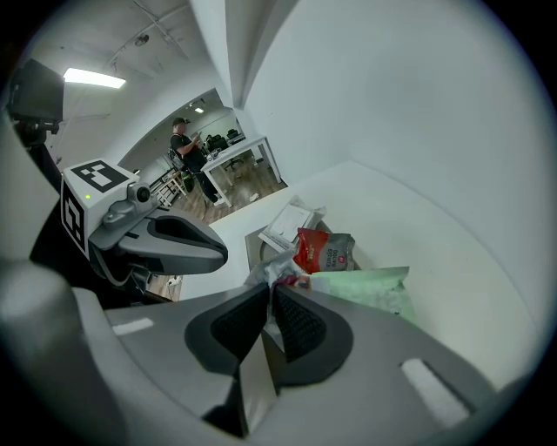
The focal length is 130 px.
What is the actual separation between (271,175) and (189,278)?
90.81 inches

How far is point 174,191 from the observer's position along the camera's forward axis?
152.20 inches

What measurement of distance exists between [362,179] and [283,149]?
3.277 feet

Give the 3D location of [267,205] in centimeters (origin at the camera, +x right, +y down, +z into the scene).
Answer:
(-2.4, -4.4, 37.6)

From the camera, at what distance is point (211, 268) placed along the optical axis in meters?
0.119

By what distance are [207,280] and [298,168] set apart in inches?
38.48

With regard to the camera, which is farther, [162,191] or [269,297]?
[162,191]

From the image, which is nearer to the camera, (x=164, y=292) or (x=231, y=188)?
(x=164, y=292)

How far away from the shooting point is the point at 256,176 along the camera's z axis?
8.572ft

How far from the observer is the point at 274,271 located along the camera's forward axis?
11.1 cm

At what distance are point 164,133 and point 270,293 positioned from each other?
584.9 centimetres

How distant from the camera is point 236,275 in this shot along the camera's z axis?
0.826 feet

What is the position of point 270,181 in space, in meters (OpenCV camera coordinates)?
(-0.101, -0.671, 2.229)

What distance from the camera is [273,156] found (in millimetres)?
1714

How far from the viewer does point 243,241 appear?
1.005ft

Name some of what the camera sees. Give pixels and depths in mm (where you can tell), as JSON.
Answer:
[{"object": "pale green packet", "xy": [371, 293]}, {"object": "flat white packet", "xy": [286, 225], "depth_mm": 176}, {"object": "silvery packet", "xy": [265, 270], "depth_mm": 112}, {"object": "red packet", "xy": [323, 250], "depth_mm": 135}]

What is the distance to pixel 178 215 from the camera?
0.144 meters

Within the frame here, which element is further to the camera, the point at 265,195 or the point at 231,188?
the point at 231,188
